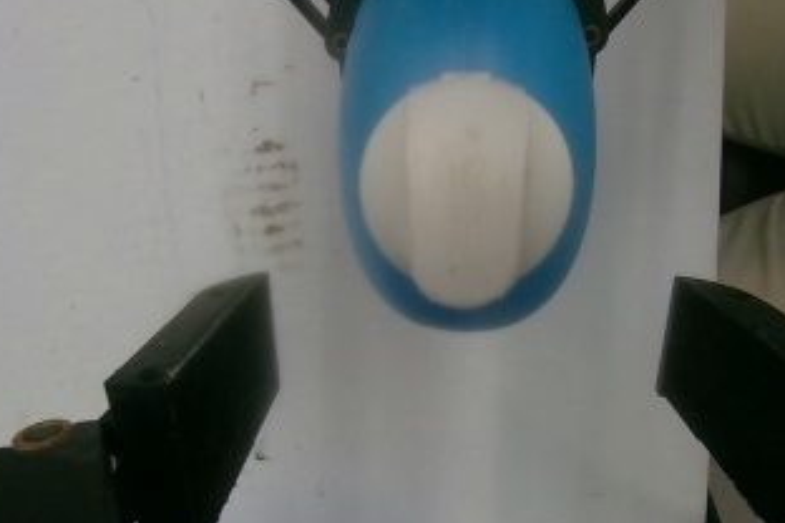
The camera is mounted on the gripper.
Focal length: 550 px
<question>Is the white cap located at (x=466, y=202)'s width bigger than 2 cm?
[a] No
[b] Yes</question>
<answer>b</answer>
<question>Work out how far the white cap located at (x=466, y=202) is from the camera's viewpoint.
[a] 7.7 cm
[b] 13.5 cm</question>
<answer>a</answer>
